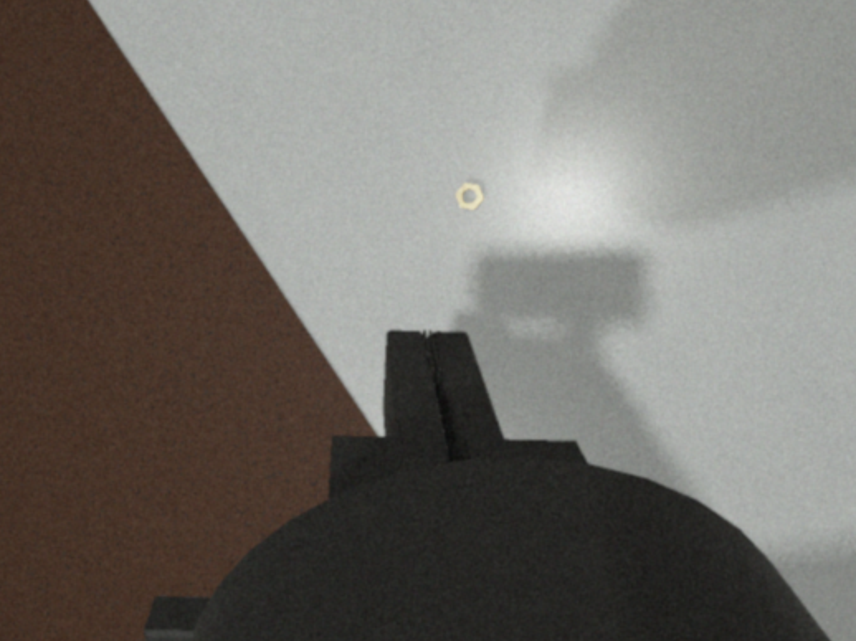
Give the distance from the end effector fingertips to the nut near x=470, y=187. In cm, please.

12.6 centimetres

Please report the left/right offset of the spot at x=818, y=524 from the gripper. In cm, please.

15.2 centimetres right

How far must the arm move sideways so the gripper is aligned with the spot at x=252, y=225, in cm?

6.3 centimetres left

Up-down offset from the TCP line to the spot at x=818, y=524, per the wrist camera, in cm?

9.4 centimetres down

